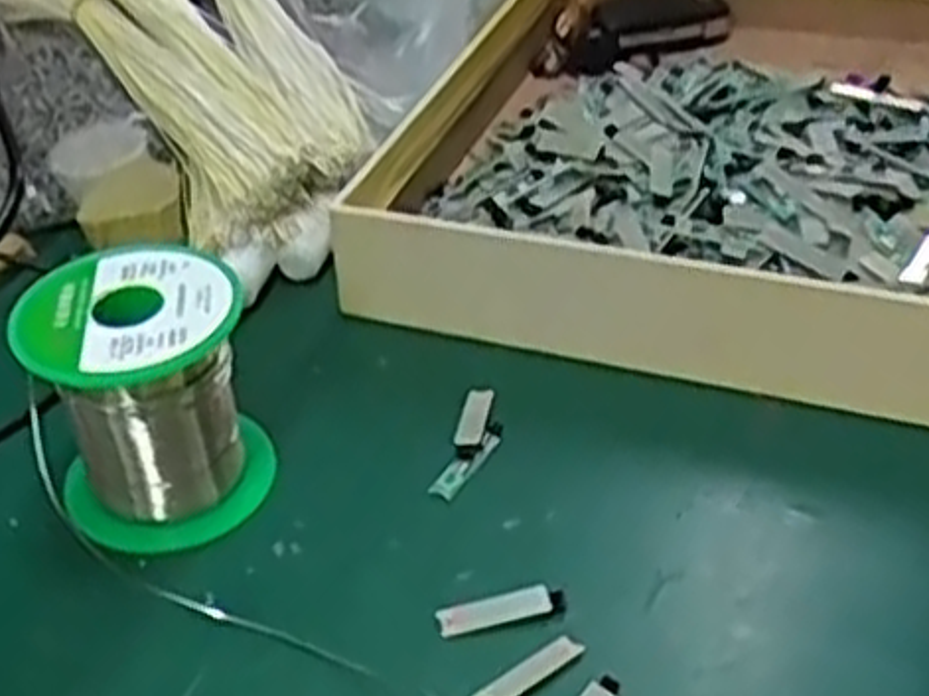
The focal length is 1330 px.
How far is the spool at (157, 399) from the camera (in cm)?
41.9
